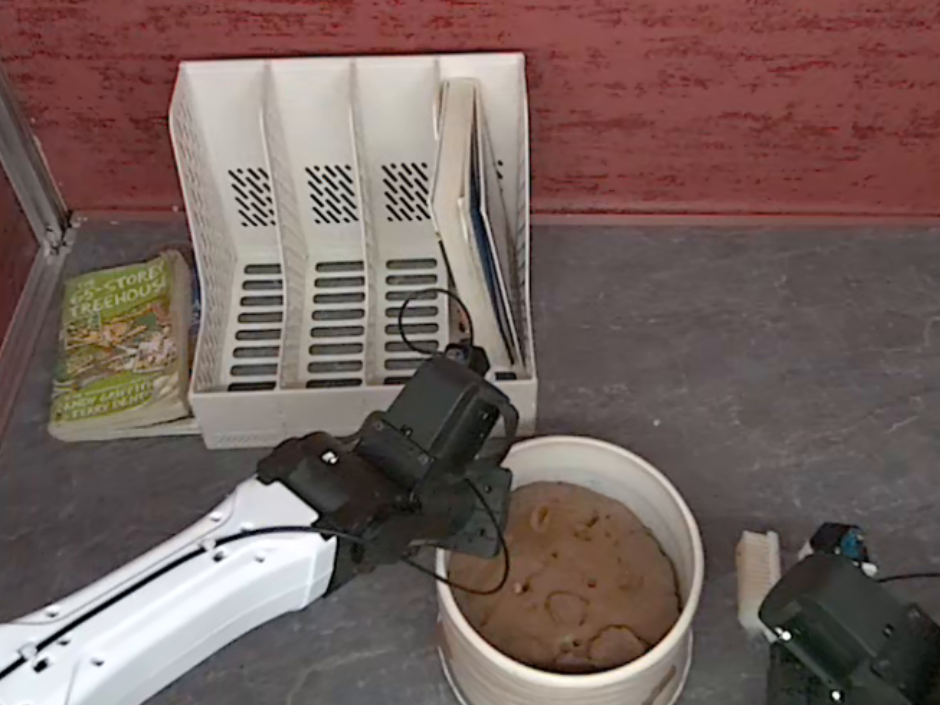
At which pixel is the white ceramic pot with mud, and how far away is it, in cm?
(575, 639), 80.0 cm
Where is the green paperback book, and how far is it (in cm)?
(121, 366), 104.9 cm
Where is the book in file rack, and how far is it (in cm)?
(480, 232), 92.0 cm
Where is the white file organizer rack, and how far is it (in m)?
(366, 220), 1.139 m
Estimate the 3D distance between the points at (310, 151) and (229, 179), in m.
0.103
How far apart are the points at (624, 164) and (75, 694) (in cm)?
89.3
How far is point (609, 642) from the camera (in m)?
0.783
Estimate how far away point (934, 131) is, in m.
1.176
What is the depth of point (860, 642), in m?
0.587
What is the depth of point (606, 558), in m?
0.839
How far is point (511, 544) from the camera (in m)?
0.847
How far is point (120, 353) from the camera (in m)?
1.059
